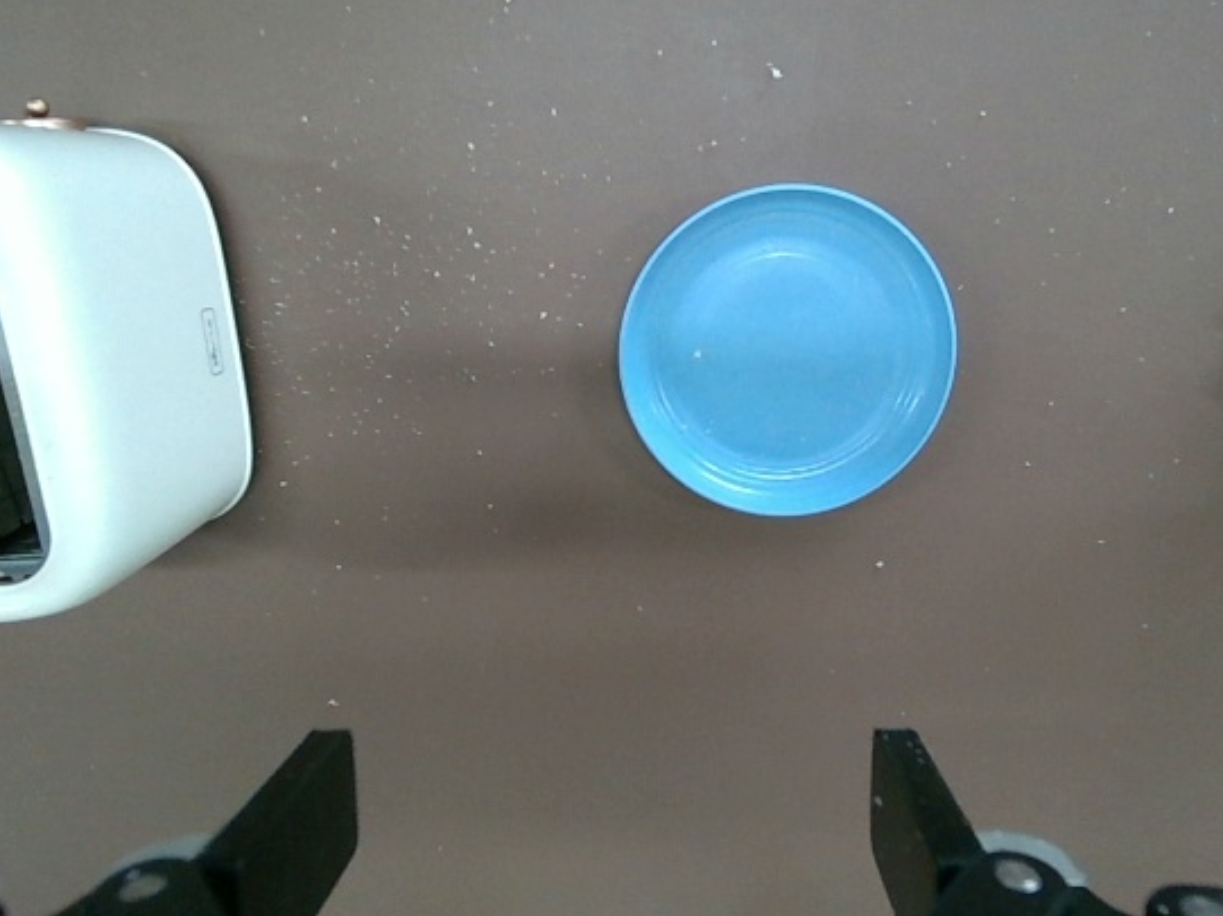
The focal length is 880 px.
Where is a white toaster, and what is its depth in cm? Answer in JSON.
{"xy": [93, 412], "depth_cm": 38.6}
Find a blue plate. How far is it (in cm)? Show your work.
Location: (787, 338)
Edges: (620, 349), (955, 349)
Size in pixels = 955 − 620 = 335 px
Actual size ≈ 19.7 cm
Distance from the camera = focal length × actual size ÷ size in pixels = 880 × 19.7 ÷ 335 = 51.7 cm
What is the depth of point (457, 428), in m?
0.547
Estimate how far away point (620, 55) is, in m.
0.494
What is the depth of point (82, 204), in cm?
38.8
